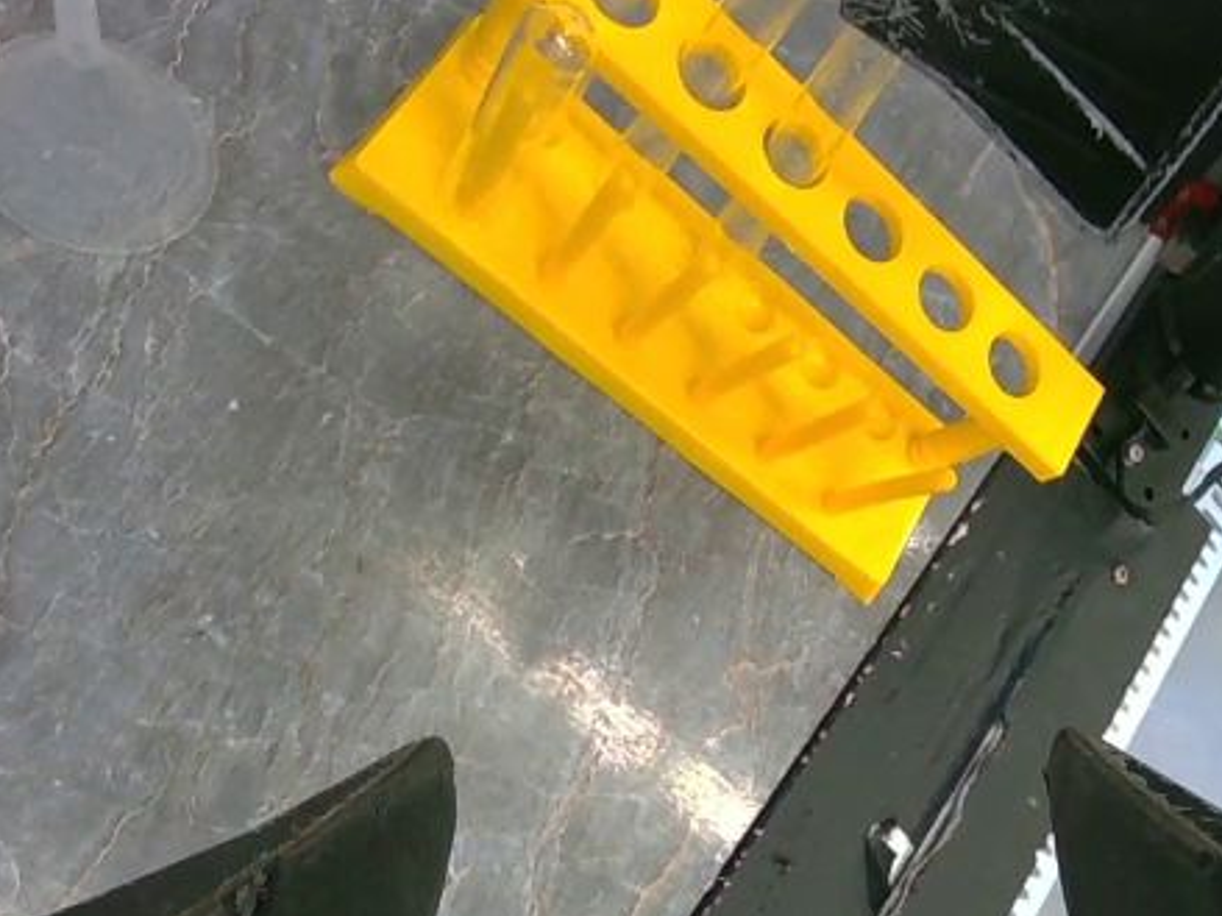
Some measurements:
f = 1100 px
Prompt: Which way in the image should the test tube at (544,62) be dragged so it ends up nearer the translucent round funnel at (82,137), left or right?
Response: Left

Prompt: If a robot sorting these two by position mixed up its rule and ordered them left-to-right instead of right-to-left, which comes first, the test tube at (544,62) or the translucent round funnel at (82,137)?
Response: The translucent round funnel

